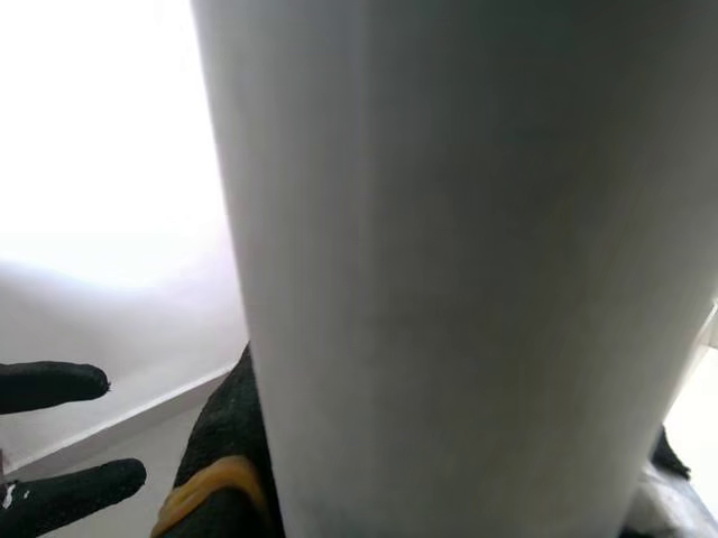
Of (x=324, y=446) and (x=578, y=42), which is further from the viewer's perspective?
(x=324, y=446)

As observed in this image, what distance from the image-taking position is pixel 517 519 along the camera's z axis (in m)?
0.063

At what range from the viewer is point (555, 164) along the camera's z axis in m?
0.045

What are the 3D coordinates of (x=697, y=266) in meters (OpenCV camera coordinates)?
(0.040, 0.000, 0.053)

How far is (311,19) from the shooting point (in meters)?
0.045

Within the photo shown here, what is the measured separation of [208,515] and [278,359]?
0.022 metres

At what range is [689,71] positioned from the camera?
0.043 metres

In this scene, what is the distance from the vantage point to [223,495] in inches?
2.43

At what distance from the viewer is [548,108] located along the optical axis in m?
0.043

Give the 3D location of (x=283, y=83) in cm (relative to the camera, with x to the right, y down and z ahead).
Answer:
(-0.8, -1.9, 4.8)

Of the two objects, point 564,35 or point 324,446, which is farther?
point 324,446

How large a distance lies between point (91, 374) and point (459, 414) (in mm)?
265

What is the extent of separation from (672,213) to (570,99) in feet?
0.060

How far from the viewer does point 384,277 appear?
0.051 meters

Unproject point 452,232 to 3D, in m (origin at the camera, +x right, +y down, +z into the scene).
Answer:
(0.010, -0.003, 0.047)

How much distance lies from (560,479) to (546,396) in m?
0.016

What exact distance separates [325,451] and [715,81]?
64mm

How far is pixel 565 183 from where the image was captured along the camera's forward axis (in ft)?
0.148

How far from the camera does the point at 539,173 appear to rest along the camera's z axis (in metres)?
0.045

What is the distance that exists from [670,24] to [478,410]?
4.4 centimetres
